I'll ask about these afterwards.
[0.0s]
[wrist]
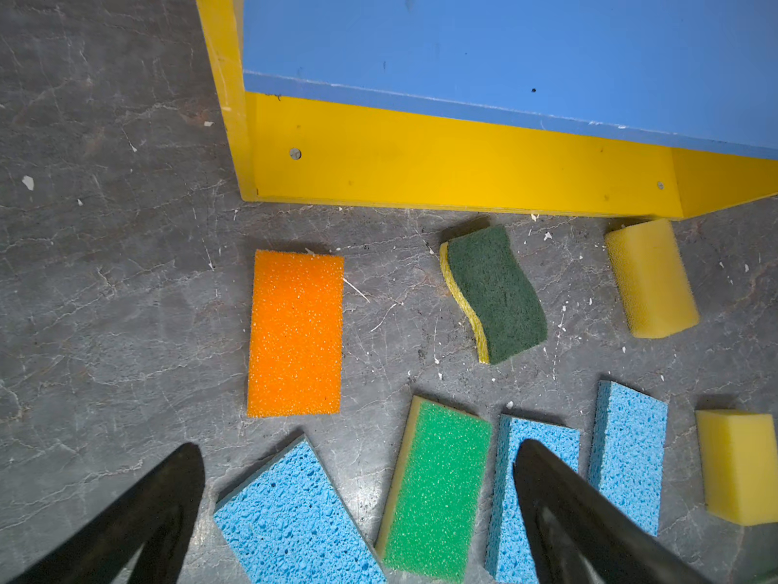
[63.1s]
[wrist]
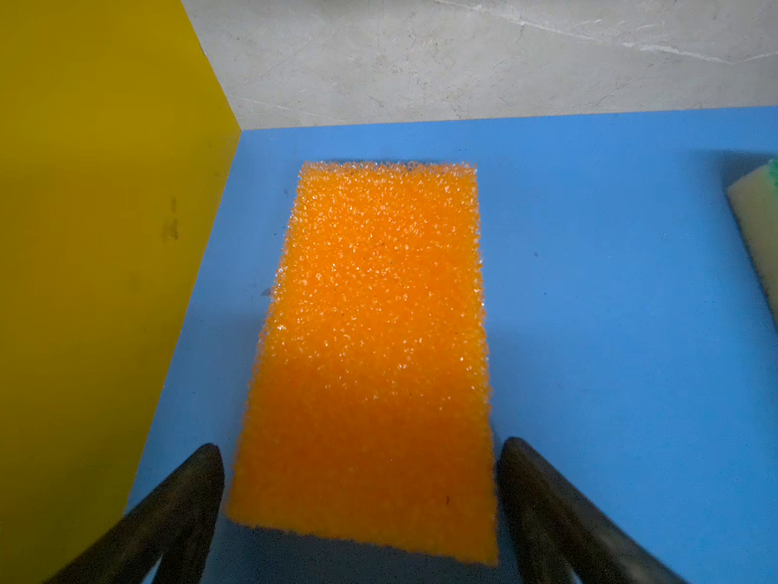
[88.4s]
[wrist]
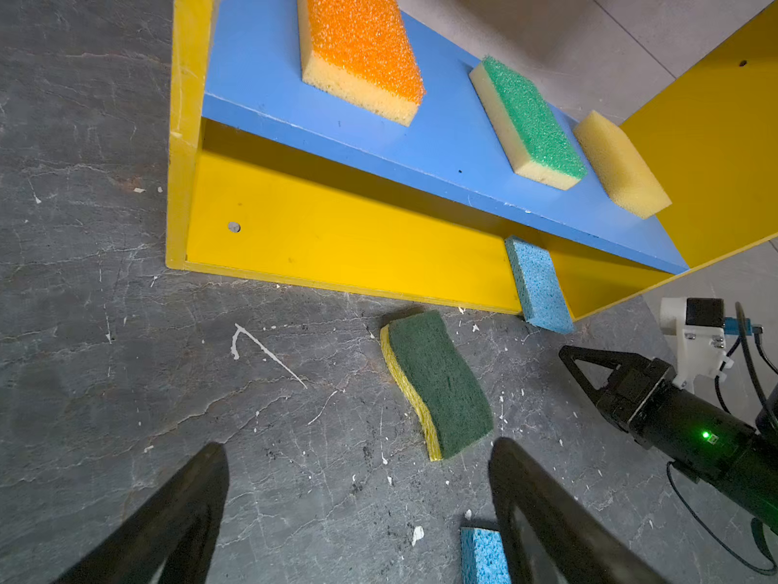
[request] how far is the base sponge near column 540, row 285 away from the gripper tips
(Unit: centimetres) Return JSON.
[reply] {"estimate_cm": 40.3}
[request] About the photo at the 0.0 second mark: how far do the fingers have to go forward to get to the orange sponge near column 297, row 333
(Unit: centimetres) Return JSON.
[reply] {"estimate_cm": 14.2}
